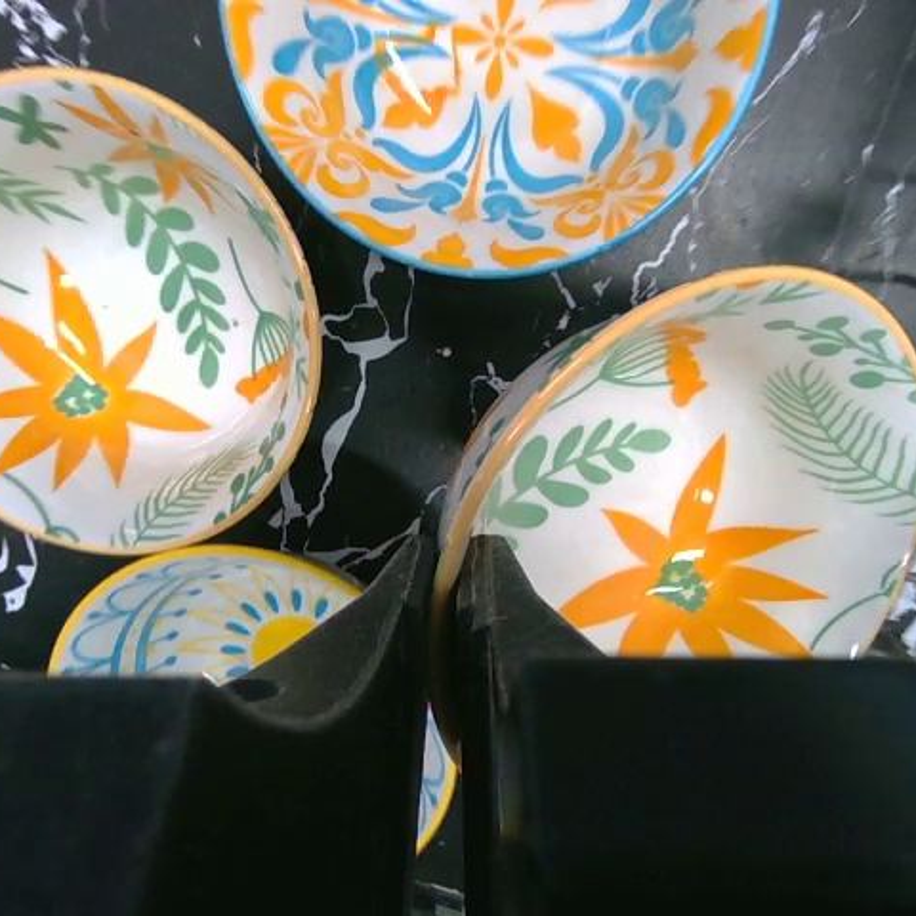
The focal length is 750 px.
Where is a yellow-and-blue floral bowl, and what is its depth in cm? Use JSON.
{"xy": [478, 138], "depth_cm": 21.0}
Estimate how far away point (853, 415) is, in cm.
17.4
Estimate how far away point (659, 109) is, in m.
0.19
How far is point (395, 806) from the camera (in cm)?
8.9
